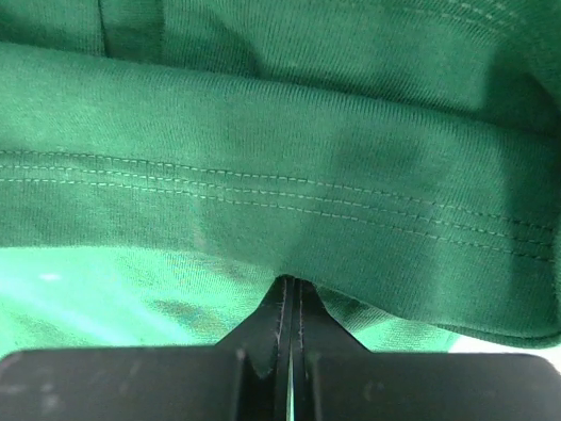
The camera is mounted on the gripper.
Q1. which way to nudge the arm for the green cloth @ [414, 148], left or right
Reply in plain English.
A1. Going by the photo, right.

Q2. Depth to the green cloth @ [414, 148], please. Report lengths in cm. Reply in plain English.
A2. Roughly 8.4cm from the viewpoint.

